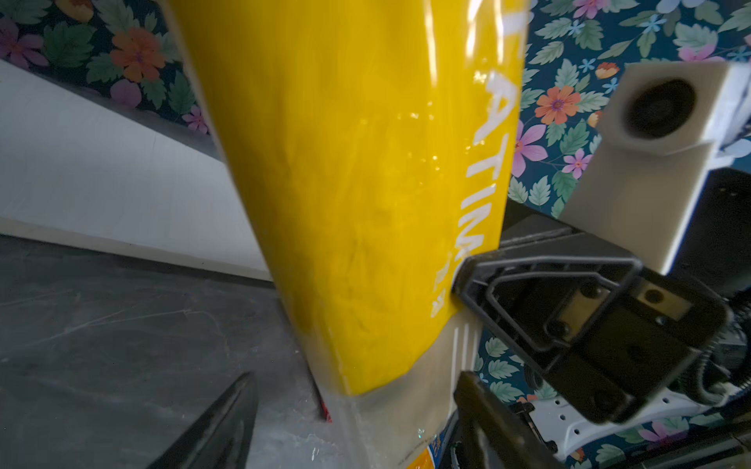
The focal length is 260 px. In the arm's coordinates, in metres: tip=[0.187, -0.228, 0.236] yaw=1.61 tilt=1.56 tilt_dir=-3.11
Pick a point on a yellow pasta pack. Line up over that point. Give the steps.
Yellow pasta pack: at (358, 183)
Where the gripper would land: (358, 388)
Error right in the picture ~ -0.048 m
Error up in the picture ~ -0.007 m (as if seen from straight overhead; perspective puts the point's pixel above the landing spot)
Picture right, in the arm's axes = (cos(yaw), sin(yaw)) = (cos(1.61), sin(1.61)) = (-0.039, 0.999)
Picture up, in the arm's axes = (-sin(yaw), cos(yaw)) = (-0.999, -0.039)
Move = error right * picture right + error up * picture up = -0.048 * (-0.039, 0.999) + (-0.007) * (-0.999, -0.039) = (0.009, -0.048) m
Goal = tip + move = (0.187, -0.228) + (0.009, -0.048) = (0.196, -0.276) m
Length of the move = sqrt(0.009**2 + (-0.048)**2) = 0.049 m
Already lined up (within 0.02 m)? 0.049 >= 0.02, so no
